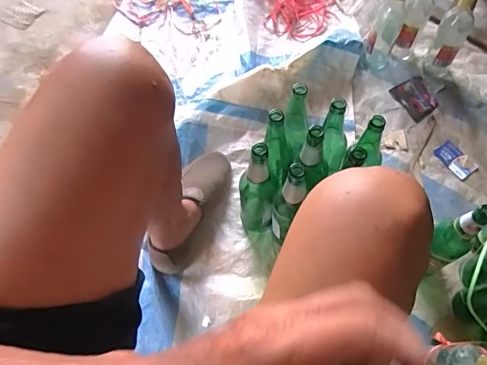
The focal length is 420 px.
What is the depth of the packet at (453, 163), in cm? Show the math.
Edge pixels: (439, 145), (471, 174)
Real size ~ 10.1 cm
Size in the image = sqrt((471 - 439)**2 + (174 - 145)**2) = 43 px
Depth = focal length * real size / size in the image = 420 * 10.1 / 43 = 98.7 cm
